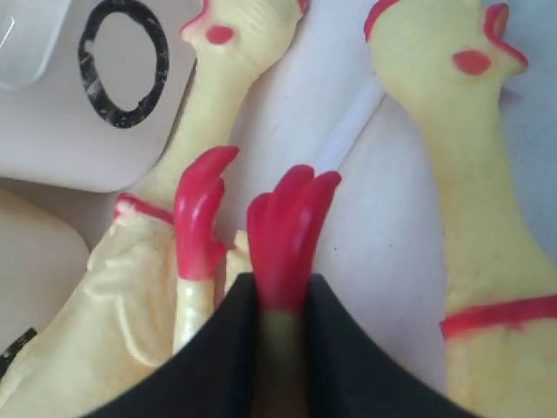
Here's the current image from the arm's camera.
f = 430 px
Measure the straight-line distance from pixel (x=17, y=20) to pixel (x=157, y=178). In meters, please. Estimated: 0.082 meters.
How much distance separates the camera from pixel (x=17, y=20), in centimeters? That's 17.0 centimeters.
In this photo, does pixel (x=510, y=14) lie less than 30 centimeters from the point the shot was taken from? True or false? true
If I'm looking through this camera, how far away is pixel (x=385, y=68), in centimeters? 18.3 centimeters.
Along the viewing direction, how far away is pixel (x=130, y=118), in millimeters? Approximately 233 millimeters.
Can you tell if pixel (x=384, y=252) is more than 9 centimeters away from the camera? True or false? true
